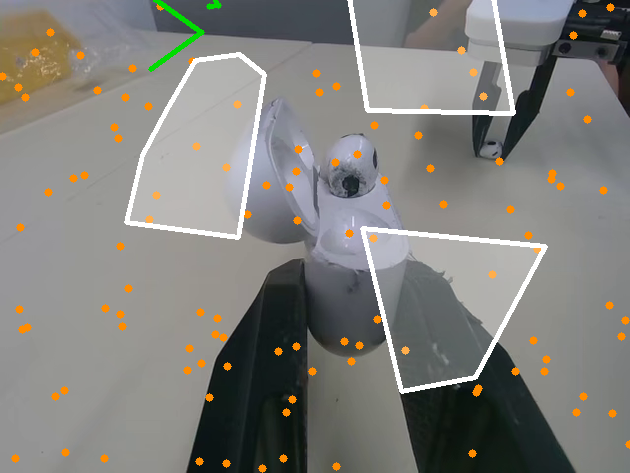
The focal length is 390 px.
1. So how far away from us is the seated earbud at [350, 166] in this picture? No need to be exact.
81 millimeters
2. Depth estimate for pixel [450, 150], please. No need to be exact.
315 millimeters
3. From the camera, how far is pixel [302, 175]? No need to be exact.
82 millimeters
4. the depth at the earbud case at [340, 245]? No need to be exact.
73 millimeters
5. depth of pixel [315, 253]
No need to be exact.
73 millimeters
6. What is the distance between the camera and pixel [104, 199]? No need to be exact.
278 millimeters
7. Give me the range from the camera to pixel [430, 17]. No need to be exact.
746 millimeters
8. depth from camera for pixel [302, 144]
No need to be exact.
88 millimeters
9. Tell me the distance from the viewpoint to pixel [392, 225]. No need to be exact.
77 millimeters
